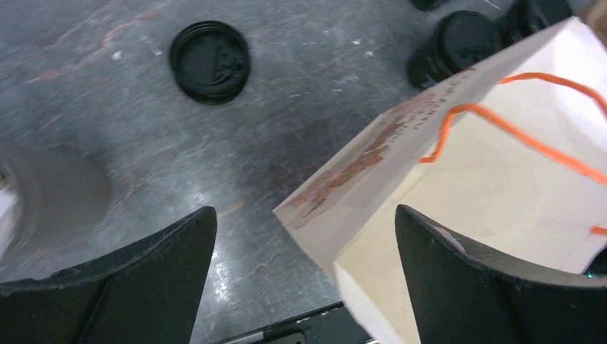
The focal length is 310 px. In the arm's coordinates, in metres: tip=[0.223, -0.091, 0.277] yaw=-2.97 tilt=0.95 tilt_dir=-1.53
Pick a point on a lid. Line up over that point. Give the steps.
Lid: pixel (209, 50)
Where the gripper would land: (268, 198)
Offset right in the picture ≈ -0.074 m
Offset up in the picture ≈ 0.178 m
Picture right, in the arm's axes = (cos(yaw), sin(yaw)) = (cos(-2.97), sin(-2.97)) = (-0.985, -0.171)
Picture up, in the arm's axes = (-sin(yaw), cos(yaw)) = (0.171, -0.985)
Move = offset right × picture right + offset up × picture up = -0.074 × (-0.985, -0.171) + 0.178 × (0.171, -0.985) = (0.103, -0.163) m
Target = tip + move = (0.223, -0.091) + (0.103, -0.163) = (0.326, -0.254) m
Length of the move = √(0.103² + (-0.163)²) = 0.193 m
Lined up before the move (within 0.02 m)? 0.193 ≥ 0.02, so no
